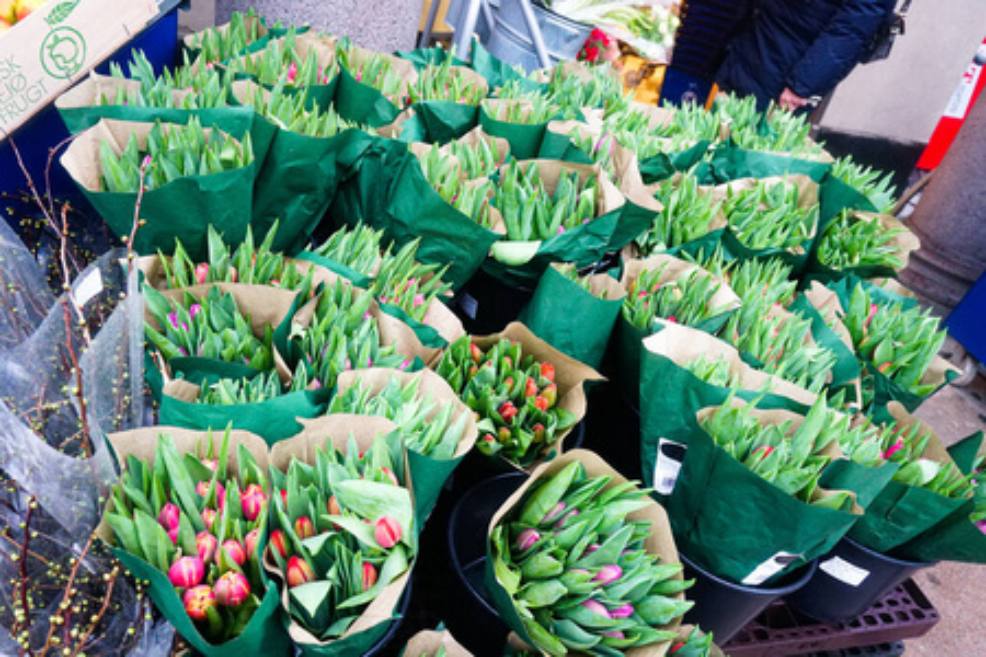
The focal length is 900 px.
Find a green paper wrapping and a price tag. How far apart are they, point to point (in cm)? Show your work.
Green paper wrapping: at (215, 117), depth ≈ 138.6 cm
Price tag: at (770, 568), depth ≈ 128.4 cm
Offset across the image ≈ 106.0 cm
Depth offset = 138.6 − 128.4 = 10.2 cm
Distance = √(offset across the image² + depth offset²) = √(106.0² + 10.2²) = 106.5 cm
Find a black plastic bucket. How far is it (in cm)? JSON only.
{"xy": [851, 581], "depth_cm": 145.0}
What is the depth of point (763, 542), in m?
1.236
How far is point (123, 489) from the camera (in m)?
0.976
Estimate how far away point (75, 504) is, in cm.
95.1
